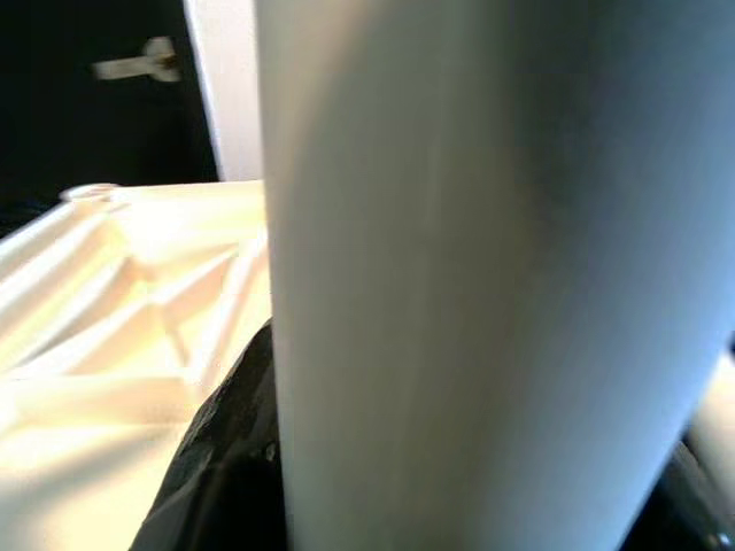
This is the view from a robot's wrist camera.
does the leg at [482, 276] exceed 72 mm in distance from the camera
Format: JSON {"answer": false}
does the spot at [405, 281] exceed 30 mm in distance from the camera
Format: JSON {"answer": true}
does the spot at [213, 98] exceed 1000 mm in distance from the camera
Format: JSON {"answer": false}
